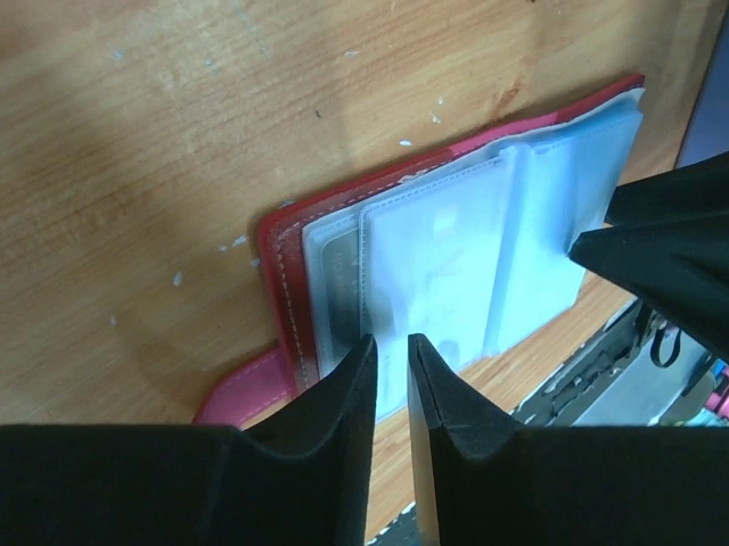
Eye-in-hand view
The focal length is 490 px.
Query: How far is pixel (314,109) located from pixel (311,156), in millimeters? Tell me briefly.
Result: Pixel (314,109) and pixel (311,156) are 10 mm apart.
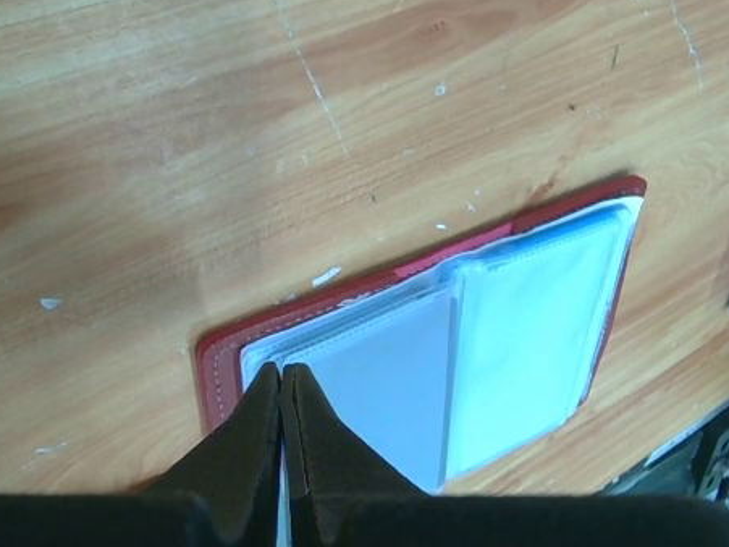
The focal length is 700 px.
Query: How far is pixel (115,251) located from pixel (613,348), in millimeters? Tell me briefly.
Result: Pixel (115,251) and pixel (613,348) are 224 mm apart.
